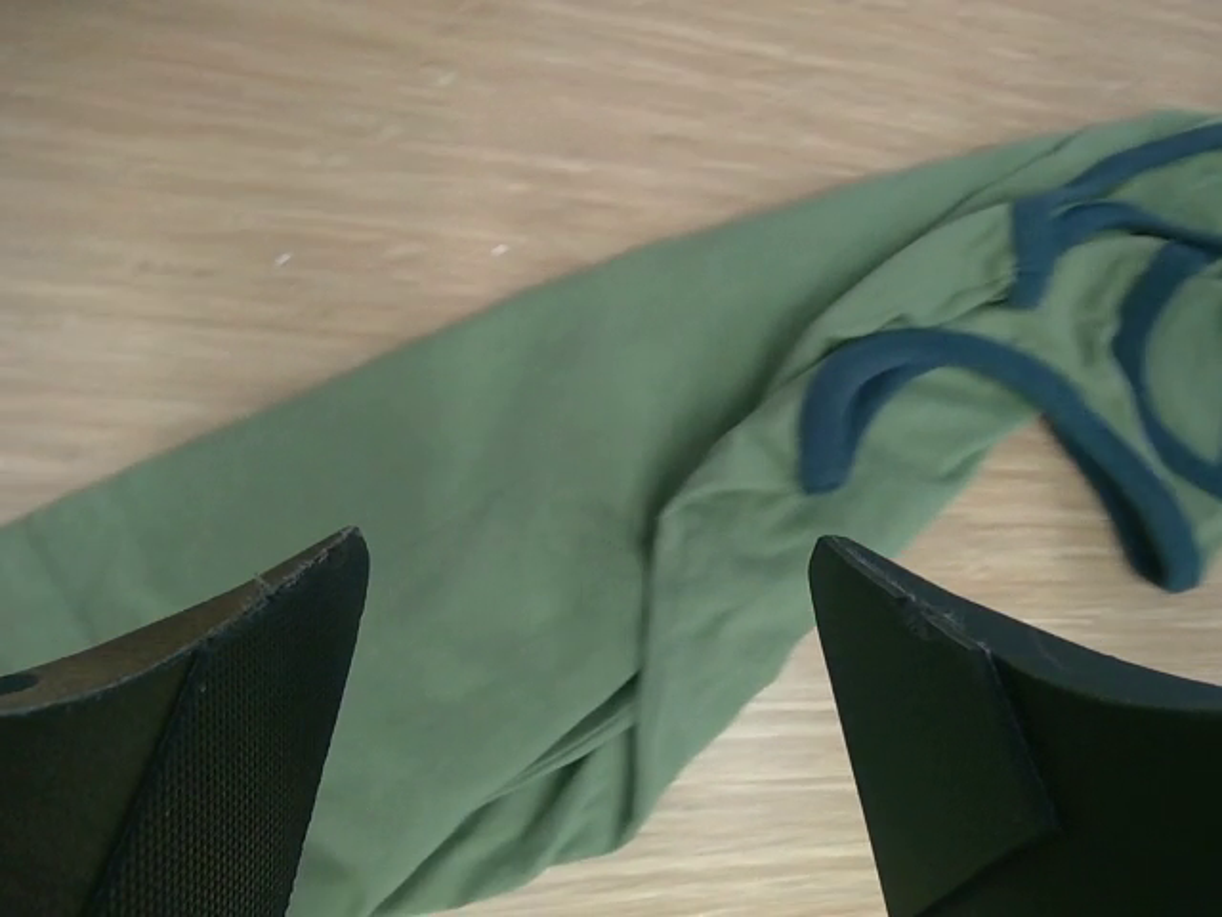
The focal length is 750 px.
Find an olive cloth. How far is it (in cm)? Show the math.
Position in the image: (592, 478)
Endpoints: (558, 281), (746, 702)
Span in pixels = √((746 − 558)² + (702 − 281)²) = 461 px
Actual span ≈ 18.5 cm
Distance = focal length × actual span / span in pixels = 750 × 18.5 / 461 = 30.1 cm
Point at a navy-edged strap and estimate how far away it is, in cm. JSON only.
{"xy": [850, 386], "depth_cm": 28.2}
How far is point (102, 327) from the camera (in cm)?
26.0
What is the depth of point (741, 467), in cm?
27.6
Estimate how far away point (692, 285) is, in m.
0.314
